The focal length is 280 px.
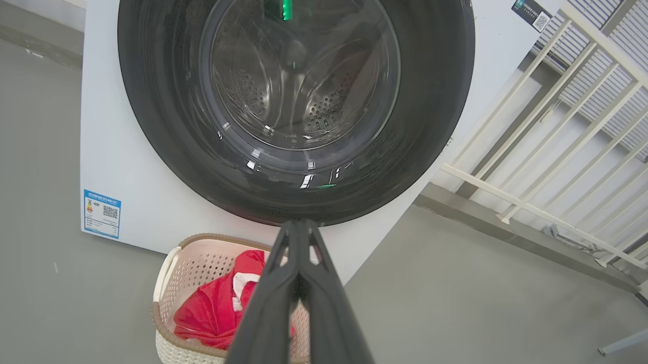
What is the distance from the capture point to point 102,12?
0.351 meters

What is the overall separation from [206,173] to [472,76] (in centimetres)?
43.2

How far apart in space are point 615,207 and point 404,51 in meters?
2.155

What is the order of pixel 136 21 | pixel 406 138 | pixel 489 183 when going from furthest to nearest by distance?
pixel 489 183 > pixel 406 138 > pixel 136 21

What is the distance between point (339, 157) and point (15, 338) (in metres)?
0.555

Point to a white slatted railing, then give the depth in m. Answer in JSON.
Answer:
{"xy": [537, 213], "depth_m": 1.671}

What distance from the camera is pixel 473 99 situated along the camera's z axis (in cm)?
44.7

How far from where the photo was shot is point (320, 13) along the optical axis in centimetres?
40.5

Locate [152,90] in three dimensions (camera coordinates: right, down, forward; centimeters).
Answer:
(-24.5, -13.2, 38.8)

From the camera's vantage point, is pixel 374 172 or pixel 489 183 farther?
pixel 489 183

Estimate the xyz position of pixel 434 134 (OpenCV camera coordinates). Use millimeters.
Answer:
(176, -75, 453)

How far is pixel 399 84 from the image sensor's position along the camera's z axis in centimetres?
44.0

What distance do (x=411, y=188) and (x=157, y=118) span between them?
0.444m

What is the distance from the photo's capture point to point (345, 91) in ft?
1.548

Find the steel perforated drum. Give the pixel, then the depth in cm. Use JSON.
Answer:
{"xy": [319, 105], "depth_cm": 48.5}

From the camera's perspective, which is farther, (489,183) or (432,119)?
(489,183)

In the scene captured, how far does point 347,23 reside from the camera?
41.5 centimetres

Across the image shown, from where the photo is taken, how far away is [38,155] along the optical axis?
533 mm

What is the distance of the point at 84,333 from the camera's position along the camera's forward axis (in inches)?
14.83
